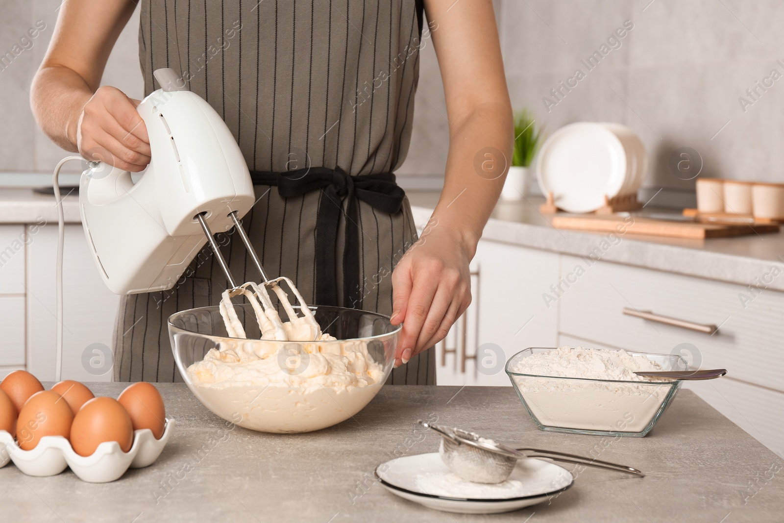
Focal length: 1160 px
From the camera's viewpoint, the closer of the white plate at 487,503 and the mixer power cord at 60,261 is the white plate.
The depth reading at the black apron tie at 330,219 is 143.6 cm.
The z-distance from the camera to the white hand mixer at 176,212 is 114.8 cm.
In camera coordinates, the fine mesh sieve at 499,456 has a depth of 96.1 cm.
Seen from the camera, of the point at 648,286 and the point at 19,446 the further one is the point at 648,286.
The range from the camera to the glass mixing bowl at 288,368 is 106.3 cm.
